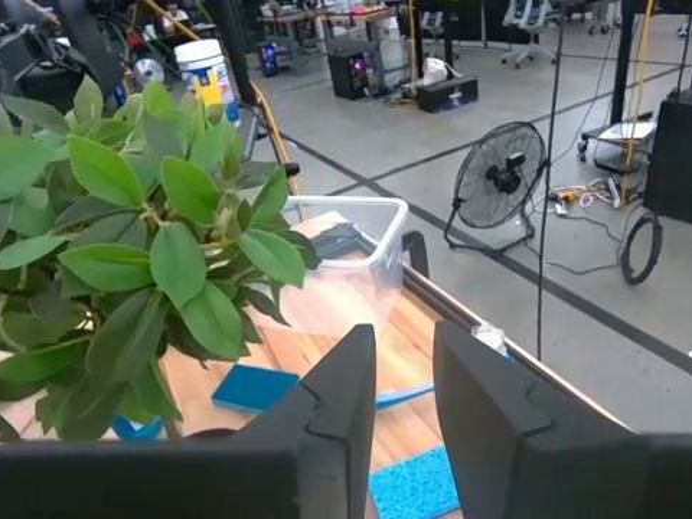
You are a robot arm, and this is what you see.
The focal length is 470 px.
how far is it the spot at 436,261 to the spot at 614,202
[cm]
105
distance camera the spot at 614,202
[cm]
242
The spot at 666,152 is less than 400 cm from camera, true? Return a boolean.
True
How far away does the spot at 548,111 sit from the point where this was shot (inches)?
149
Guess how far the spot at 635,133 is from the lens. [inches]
104
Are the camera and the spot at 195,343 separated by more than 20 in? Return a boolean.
False
